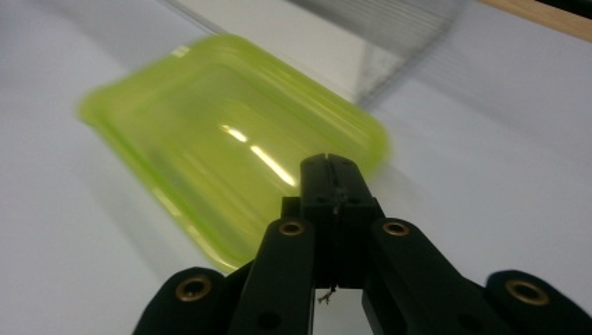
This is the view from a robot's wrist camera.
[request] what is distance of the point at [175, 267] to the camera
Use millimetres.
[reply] 170 millimetres.
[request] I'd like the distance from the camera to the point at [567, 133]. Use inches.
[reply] 8.7 inches.
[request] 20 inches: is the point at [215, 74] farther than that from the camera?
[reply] No.
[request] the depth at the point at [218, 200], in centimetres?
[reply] 16.6 centimetres.
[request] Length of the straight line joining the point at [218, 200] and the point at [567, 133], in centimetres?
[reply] 25.3 centimetres.
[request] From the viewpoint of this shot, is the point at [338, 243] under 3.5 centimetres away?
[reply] No.
